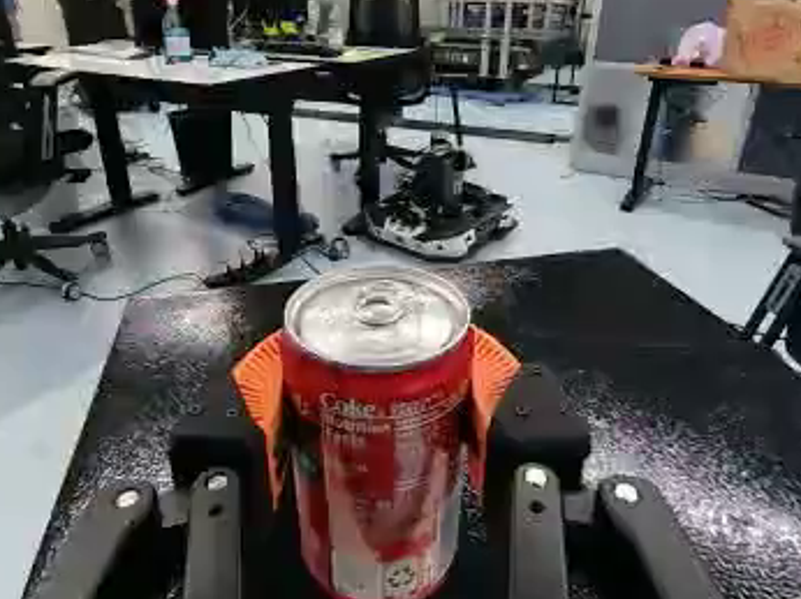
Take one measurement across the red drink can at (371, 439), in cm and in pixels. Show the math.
Physical span ≈ 4.9 cm
Edge pixels: (292, 439), (461, 439)
Span in pixels = 461 - 292 = 169 px
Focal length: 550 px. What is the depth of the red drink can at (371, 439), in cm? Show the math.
Depth = focal length · physical span / span in pixels = 550 · 4.9 / 169 = 15.9 cm
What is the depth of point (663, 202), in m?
3.048
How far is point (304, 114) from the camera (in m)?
5.055
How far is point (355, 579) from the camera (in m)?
0.175
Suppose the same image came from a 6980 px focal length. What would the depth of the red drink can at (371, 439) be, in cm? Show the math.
Depth = focal length · physical span / span in pixels = 6980 · 4.9 / 169 = 202.4 cm
